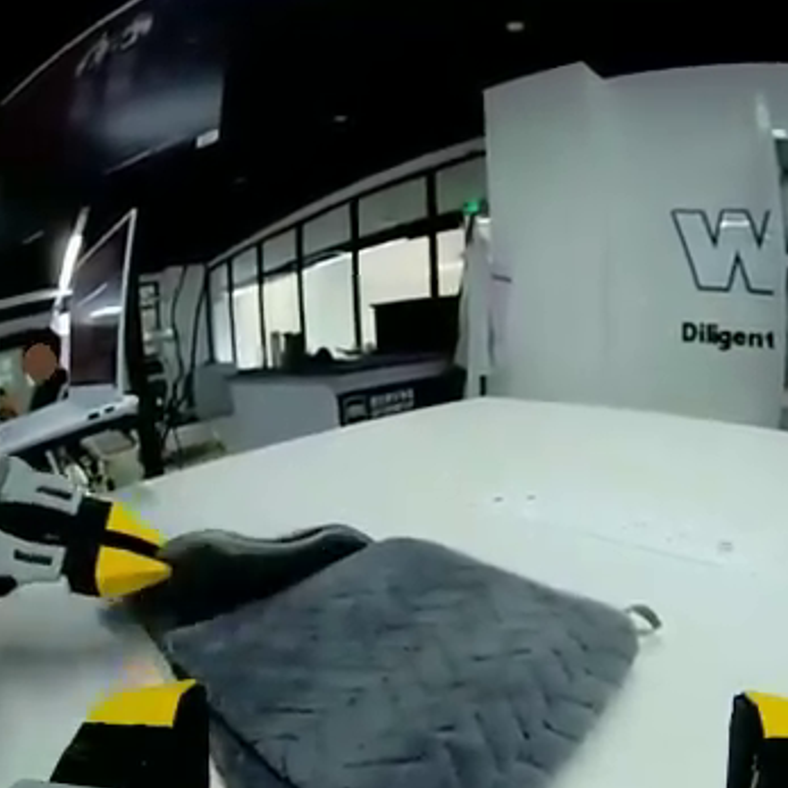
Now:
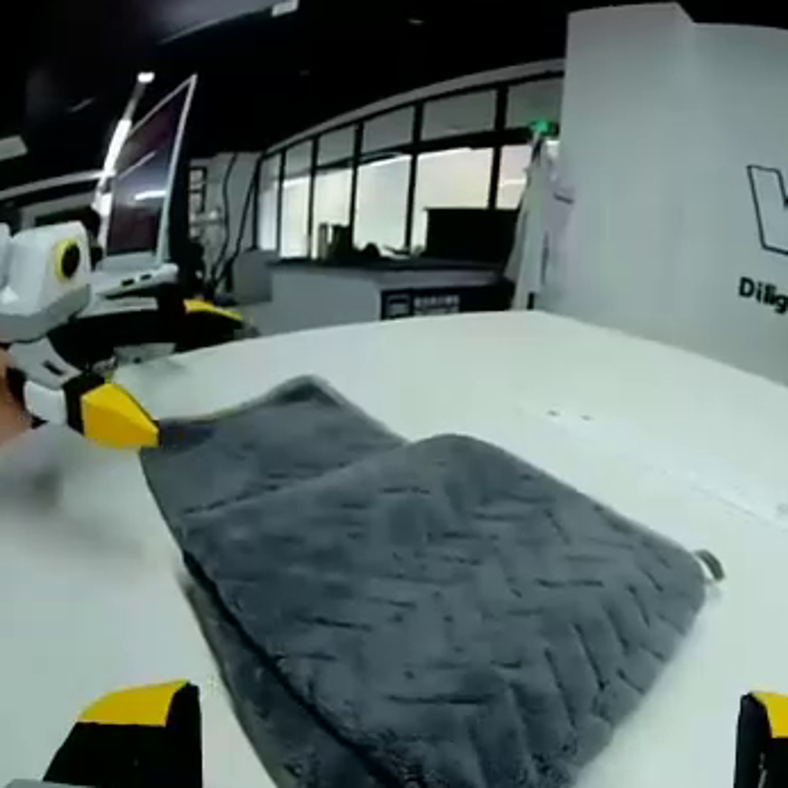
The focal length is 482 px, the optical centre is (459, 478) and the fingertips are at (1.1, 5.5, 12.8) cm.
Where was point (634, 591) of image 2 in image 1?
[559, 654]
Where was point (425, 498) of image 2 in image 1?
[371, 598]
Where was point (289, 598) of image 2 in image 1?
[260, 694]
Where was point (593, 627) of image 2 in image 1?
[518, 690]
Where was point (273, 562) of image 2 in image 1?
[246, 665]
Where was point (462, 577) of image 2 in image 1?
[405, 662]
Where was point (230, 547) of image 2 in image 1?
[210, 656]
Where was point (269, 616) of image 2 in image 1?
[244, 710]
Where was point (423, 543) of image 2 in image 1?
[371, 637]
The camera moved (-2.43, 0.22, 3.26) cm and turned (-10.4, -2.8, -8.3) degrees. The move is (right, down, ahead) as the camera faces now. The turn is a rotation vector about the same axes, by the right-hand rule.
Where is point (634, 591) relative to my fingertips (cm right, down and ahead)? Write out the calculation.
In image 1: (559, 654)
Lens distortion: too large to triangulate
Estimated depth ≈ 17.9 cm
Right of the camera ≈ 7.0 cm
Down from the camera ≈ 4.5 cm
Offset = (right, down, depth) - fingertips = (7.0, 4.5, 17.9) - (1.1, 5.5, 12.8) = (5.9, -1.0, 5.1) cm
Between the fingers? no
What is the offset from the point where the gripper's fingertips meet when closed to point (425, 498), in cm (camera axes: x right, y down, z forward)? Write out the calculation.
In image 1: (371, 598)
Lens distortion: too large to triangulate
Estimated depth ≈ 22.3 cm
Right of the camera = (x - centre x) · depth / focal length = (425 - 459) · 22.3 / 482 = -1.6 cm
Down from the camera = (y - centre y) · depth / focal length = (498 - 478) · 22.3 / 482 = 0.9 cm
Offset = (right, down, depth) - fingertips = (-1.6, 0.9, 22.3) - (1.1, 5.5, 12.8) = (-2.7, -4.6, 9.5) cm
Between the fingers? no
